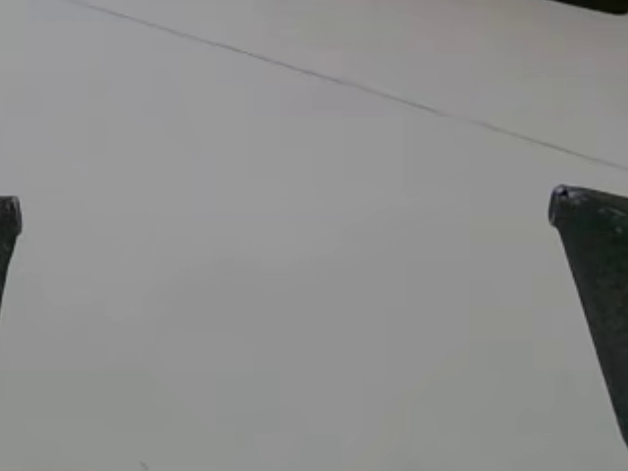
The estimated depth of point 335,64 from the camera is 33 cm.
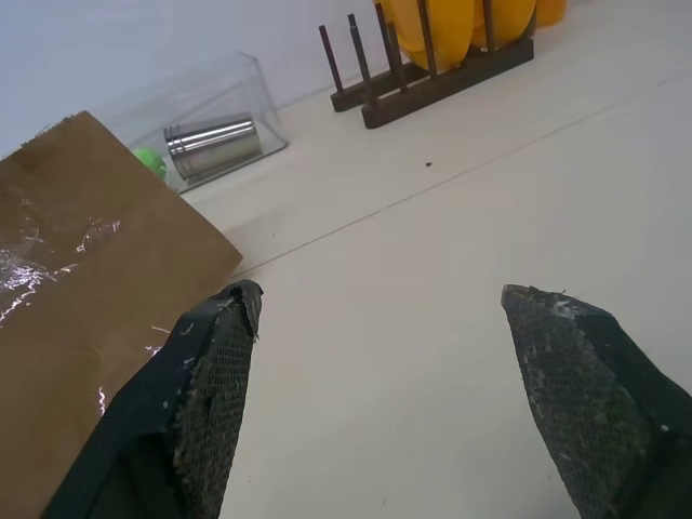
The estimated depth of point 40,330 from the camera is 22 cm.
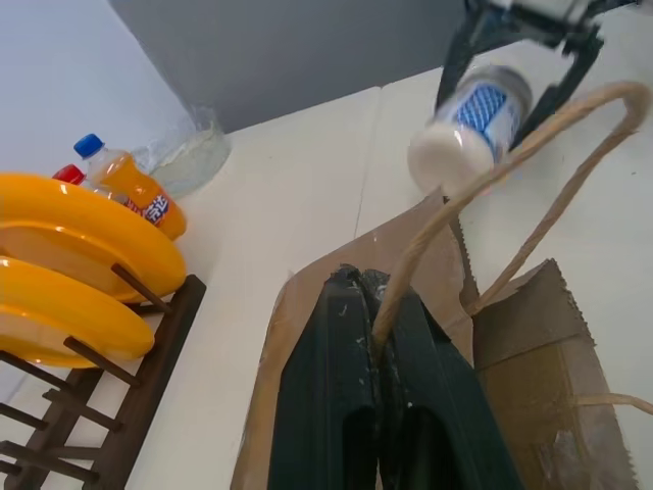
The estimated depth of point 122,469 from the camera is 32 cm.
